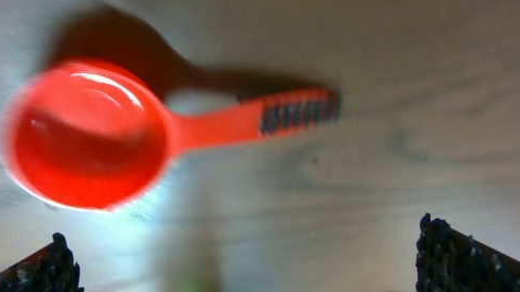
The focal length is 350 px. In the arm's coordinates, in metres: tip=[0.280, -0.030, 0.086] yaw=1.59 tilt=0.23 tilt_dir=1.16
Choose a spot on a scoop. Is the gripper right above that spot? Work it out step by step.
Scoop: pixel (92, 137)
Spot straight below the gripper: (201, 127)
Gap right in the picture ≈ -0.051 m
Gap up in the picture ≈ -0.004 m
Picture right, in the arm's axes = (cos(yaw), sin(yaw)) = (cos(1.59), sin(1.59)) = (-0.019, 1.000)
Picture up, in the arm's axes = (-sin(yaw), cos(yaw)) = (-1.000, -0.019)
Move = gap right × picture right + gap up × picture up = -0.051 × (-0.019, 1.000) + (-0.004) × (-1.000, -0.019) = (0.005, -0.051) m
Goal = tip + move = (0.280, -0.030) + (0.005, -0.051) = (0.285, -0.081) m
Length of the move = √(0.005² + (-0.051)²) = 0.051 m
Lined up (within 0.02 m)? 0.051 ≥ 0.02, so no
